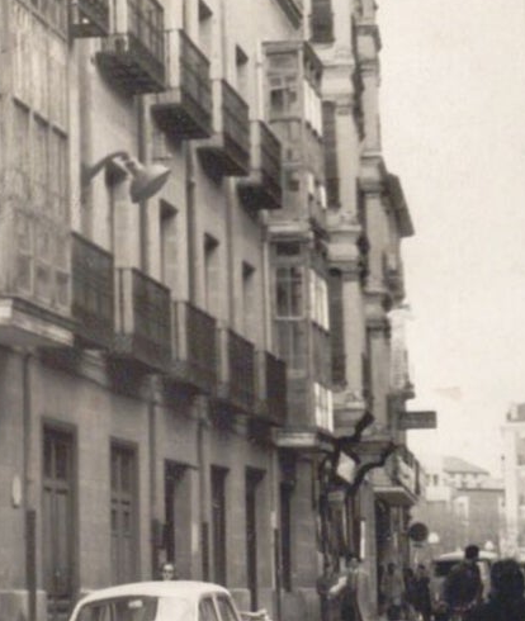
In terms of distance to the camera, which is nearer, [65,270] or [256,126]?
[65,270]

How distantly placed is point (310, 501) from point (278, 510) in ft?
10.2

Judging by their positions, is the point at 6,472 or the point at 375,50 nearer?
the point at 6,472

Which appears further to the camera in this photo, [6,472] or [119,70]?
[119,70]

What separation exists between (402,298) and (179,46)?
43.3 m

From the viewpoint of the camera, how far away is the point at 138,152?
95.4 ft

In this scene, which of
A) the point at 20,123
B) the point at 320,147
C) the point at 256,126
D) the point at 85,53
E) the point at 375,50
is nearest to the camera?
the point at 20,123

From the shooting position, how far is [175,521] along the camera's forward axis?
31479 millimetres

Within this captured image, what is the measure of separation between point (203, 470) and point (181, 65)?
6.94 meters

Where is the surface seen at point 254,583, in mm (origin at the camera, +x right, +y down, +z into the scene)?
(-149, 4998, 36531)

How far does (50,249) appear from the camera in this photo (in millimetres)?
22278

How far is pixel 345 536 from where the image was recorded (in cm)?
5007

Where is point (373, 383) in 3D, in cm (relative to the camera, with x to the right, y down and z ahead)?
(336, 221, 6021)

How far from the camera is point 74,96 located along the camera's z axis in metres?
25.3

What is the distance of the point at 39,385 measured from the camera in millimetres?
23918

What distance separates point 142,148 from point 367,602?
94.3 ft

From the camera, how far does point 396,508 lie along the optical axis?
7112cm

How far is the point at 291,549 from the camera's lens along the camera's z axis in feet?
134

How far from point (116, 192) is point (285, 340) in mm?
12107

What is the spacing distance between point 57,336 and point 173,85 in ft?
27.1

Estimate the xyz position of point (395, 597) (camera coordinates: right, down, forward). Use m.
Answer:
(3.76, 8.15, 56.53)

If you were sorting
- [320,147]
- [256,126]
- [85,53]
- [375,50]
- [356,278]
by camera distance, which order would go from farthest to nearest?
1. [375,50]
2. [356,278]
3. [320,147]
4. [256,126]
5. [85,53]

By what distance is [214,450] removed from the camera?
33.7 metres
